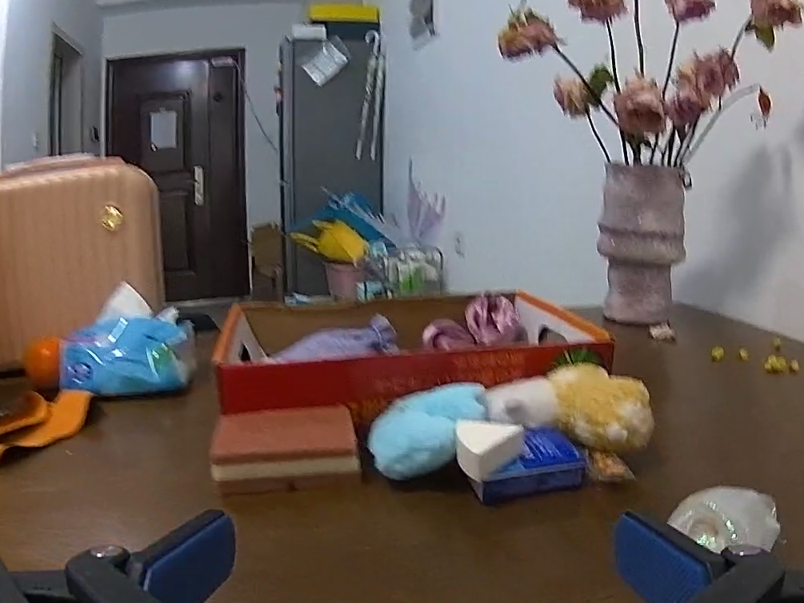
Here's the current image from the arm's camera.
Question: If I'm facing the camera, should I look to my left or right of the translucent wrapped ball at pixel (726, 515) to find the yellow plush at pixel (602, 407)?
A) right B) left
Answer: A

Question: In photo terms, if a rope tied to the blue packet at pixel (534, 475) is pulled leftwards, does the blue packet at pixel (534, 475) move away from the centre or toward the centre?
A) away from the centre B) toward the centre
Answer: B

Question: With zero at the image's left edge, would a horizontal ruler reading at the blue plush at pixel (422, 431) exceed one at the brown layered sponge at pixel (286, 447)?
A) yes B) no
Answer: A

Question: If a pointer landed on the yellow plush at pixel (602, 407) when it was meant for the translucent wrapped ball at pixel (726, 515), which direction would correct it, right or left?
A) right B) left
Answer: A

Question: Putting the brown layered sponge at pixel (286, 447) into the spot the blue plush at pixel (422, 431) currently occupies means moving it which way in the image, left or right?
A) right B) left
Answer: A

